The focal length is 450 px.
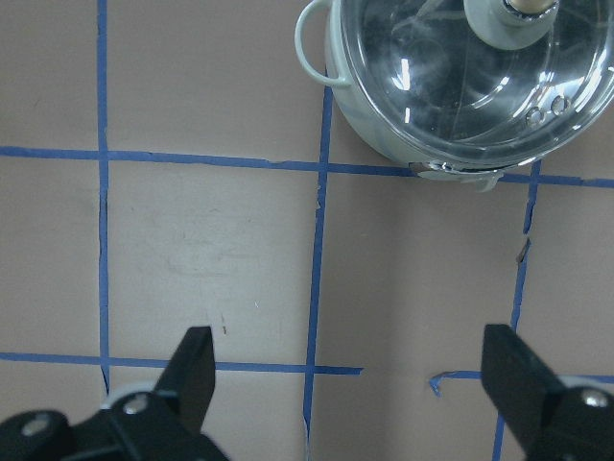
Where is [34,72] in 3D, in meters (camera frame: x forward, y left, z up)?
(0.470, 0.295, 0.164)

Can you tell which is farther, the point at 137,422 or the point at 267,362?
the point at 267,362

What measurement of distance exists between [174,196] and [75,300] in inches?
6.52

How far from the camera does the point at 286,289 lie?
1.691 feet

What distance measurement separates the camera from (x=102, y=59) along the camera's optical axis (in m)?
0.470

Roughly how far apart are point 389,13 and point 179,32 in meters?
0.218

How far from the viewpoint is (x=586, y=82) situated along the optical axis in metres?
0.376

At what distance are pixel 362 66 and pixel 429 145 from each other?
8.3 cm

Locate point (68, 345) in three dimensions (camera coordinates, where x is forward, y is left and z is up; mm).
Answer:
(516, 284, -134)

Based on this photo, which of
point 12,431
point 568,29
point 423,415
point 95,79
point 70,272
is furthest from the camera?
point 423,415

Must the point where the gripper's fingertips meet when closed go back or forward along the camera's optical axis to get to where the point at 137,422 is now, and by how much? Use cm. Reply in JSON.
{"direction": "back", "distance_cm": 6.6}

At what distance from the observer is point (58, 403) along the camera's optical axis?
1.726 ft

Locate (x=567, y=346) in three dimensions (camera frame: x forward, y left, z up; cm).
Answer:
(53.7, -30.3, -14.1)

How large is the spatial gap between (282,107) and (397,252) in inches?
8.12

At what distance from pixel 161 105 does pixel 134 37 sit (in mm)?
73

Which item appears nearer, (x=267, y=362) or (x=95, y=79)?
(x=95, y=79)

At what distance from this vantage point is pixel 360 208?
50.5cm

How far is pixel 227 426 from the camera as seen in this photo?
538mm

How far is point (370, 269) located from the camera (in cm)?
51.5

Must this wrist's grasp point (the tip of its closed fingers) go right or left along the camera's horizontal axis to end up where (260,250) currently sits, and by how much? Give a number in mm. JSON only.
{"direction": "left", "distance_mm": 73}

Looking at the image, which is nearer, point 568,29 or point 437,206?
point 568,29

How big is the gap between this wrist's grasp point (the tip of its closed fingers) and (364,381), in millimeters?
405

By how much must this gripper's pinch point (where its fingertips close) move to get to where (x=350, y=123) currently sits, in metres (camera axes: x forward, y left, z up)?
(0.286, -0.024, 0.143)

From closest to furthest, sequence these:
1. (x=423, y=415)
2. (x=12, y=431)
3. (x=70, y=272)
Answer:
(x=12, y=431)
(x=70, y=272)
(x=423, y=415)

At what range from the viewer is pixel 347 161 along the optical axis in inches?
19.53

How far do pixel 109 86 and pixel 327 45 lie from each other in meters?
0.244

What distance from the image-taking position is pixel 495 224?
0.512 m
